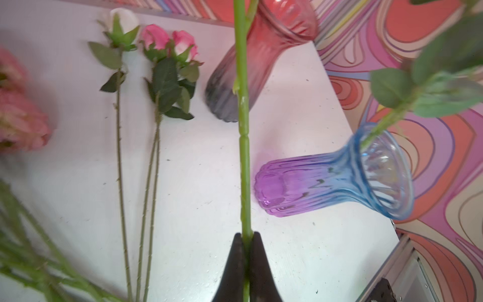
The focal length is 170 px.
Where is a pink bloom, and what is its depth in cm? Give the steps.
Location: (183, 39)
Edges: (175, 47), (195, 44)
Apparent span = √((195 - 175)² + (47 - 44)²) = 20 px
Physical span ≈ 4.0 cm
Depth = focal length × physical span / apparent span = 170 × 4.0 / 20 = 34.0 cm
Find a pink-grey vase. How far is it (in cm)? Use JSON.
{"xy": [284, 26], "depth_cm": 18.1}
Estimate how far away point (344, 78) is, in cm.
63.3
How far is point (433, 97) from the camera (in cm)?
14.2
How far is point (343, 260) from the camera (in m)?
0.41
